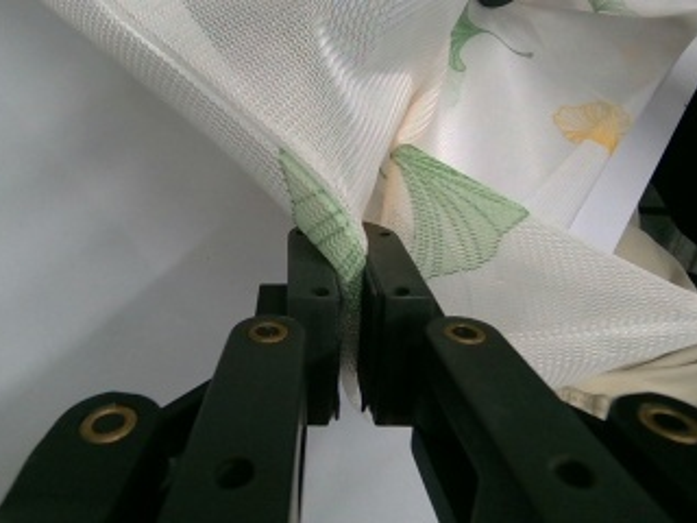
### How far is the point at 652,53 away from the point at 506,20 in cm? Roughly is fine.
8cm or so.

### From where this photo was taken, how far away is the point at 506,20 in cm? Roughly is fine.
Somewhere near 22cm.

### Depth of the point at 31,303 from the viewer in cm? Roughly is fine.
10cm.

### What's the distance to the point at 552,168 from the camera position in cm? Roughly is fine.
Roughly 21cm from the viewpoint.

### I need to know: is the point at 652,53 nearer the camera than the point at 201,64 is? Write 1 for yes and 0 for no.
0

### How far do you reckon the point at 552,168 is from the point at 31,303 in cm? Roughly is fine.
Just about 19cm.

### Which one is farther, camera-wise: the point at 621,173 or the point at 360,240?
Farther: the point at 621,173

